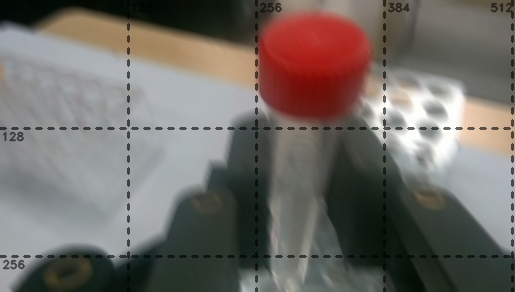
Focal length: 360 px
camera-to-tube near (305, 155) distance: 7.4 cm
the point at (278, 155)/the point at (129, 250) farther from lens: The point at (129, 250)
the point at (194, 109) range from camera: 38.0 cm
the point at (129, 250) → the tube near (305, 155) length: 23.4 cm
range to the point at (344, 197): 8.2 cm
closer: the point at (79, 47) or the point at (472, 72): The point at (79, 47)
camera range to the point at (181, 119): 37.0 cm
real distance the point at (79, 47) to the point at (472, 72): 162.7 cm
